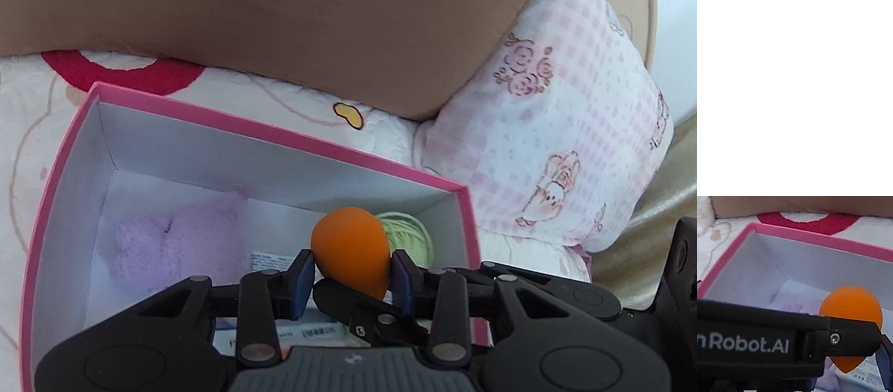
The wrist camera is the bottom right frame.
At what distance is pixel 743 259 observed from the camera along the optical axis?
0.29m

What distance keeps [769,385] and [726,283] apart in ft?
0.71

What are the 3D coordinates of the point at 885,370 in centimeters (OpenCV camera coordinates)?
(3.5, 3.1, 9.8)

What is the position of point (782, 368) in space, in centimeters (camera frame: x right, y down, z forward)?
(-0.3, 1.8, 6.3)

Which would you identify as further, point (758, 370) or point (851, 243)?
point (851, 243)

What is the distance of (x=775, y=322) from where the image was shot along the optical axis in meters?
0.06

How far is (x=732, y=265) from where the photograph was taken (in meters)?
0.28

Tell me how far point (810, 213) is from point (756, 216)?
117mm

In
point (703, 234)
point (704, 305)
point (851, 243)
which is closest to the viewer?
point (704, 305)

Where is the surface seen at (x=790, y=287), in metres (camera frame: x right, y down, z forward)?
(-0.006, -0.008, 0.339)

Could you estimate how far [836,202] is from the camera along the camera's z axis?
1.151 ft

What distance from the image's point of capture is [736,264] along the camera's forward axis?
0.28m

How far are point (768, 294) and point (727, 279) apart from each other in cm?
6.7

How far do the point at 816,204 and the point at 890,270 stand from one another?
8.01 inches

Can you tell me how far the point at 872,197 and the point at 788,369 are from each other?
0.994 feet

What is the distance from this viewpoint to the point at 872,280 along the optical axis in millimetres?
242

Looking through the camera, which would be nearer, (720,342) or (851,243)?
(720,342)

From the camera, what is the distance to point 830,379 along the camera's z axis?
243 mm

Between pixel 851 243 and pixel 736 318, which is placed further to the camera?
pixel 851 243

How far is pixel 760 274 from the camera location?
12.23 inches

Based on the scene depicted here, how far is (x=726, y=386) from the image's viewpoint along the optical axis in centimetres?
7.4

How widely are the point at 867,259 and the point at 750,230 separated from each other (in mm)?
135

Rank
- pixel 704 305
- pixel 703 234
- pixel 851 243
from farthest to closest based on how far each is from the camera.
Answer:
pixel 703 234, pixel 851 243, pixel 704 305
